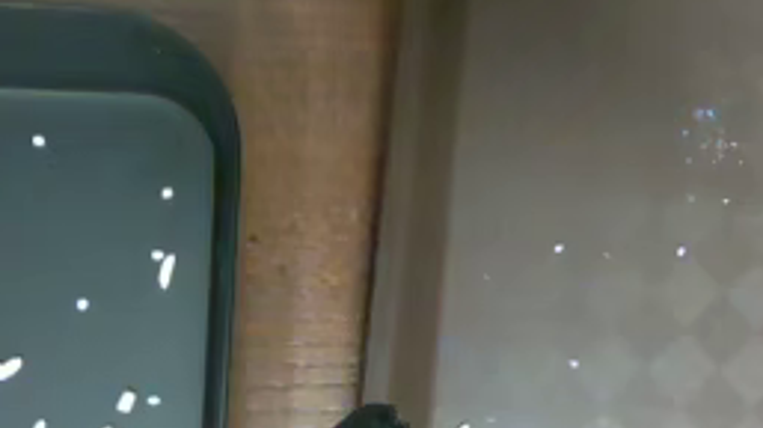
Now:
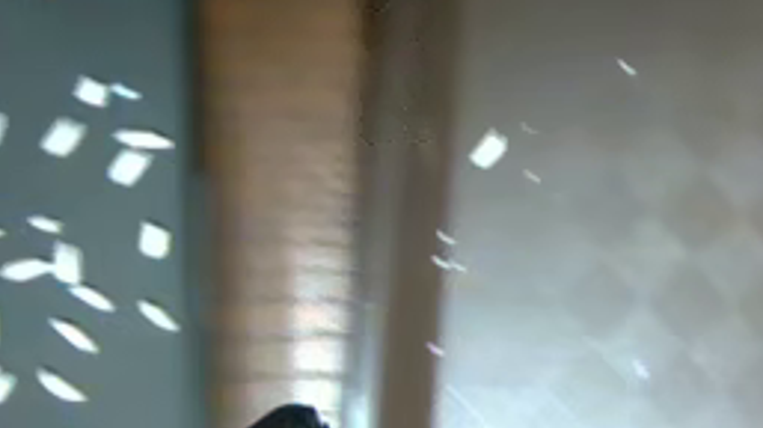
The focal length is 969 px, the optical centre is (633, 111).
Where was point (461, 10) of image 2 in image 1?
[435, 320]
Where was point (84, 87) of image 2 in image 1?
[122, 400]
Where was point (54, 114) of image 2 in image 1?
[92, 423]
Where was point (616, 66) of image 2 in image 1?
[564, 362]
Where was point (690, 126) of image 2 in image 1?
[628, 411]
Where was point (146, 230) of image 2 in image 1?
out of view
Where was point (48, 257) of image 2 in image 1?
out of view
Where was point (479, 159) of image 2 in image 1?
out of view
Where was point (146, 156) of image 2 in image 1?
out of view
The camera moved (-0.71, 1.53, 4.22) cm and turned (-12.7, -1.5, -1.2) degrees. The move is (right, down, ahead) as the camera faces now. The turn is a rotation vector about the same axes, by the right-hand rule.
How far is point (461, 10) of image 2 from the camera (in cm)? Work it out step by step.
Same point in image 1: (435, 320)
Lens distortion: small
Without the rotation = (435, 320) rotated by (12.7, 1.5, 1.2) degrees = (463, 98)
Parallax in y = 98 - 10 = 88 px
Pixels from centre = 98 - 111 = -13 px
Depth = (focal length * move down - pixels from centre * move ahead) / parallax = (969 * 1.53 - (-13) * 4.22) / 88 = (1482.57 - (-54.86)) / 88 = 1537.43 / 88 = 17.5 cm
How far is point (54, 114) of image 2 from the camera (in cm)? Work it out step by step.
Same point in image 1: (92, 423)
Lens distortion: small
Without the rotation = (92, 423) rotated by (12.7, 1.5, 1.2) degrees = (143, 185)
Parallax in x = 143 - 54 = 89 px
Pixels from centre = 143 - 633 = -490 px
Depth = (focal length * move right - pixels from centre * move ahead) / parallax = (969 * (-0.71) - (-490) * 4.22) / 89 = (-687.99 - (-2067.8)) / 89 = 1379.81 / 89 = 15.5 cm
